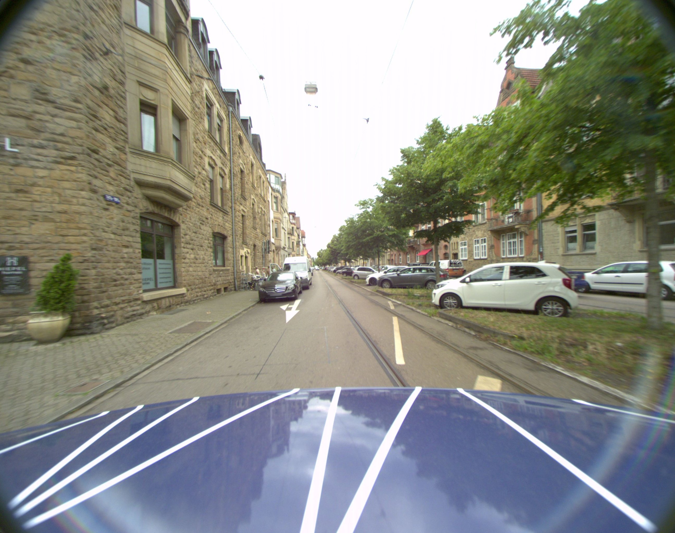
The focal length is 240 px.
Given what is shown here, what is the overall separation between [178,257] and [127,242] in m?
2.67

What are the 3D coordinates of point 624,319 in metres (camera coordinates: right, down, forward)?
(7.21, 1.27, 5.99)

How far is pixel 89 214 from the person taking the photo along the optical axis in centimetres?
569

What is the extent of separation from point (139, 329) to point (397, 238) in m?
17.6

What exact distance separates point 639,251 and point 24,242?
76.6ft

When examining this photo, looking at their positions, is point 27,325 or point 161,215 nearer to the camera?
point 27,325

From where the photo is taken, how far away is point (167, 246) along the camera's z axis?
9.33 m

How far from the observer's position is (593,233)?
14473mm

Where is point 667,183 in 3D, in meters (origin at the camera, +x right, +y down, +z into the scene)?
(6.33, -1.64, 4.56)

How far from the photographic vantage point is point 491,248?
888 inches

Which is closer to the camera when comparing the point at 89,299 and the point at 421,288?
the point at 89,299

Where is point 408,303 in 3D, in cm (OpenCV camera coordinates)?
(288, 142, 983)

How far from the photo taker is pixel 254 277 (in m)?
16.9

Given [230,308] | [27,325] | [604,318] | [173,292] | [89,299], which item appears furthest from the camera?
[230,308]

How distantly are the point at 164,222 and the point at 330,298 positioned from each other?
7853 mm

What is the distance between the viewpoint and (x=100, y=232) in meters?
5.96

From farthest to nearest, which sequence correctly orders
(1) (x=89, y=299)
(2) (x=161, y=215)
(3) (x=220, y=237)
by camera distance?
(3) (x=220, y=237), (2) (x=161, y=215), (1) (x=89, y=299)

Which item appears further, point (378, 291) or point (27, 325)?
point (378, 291)

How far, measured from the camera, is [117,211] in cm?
642

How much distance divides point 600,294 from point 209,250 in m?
19.0

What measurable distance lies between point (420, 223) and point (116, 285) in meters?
11.7

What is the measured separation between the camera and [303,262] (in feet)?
59.3

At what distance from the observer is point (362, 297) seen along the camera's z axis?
1291 centimetres
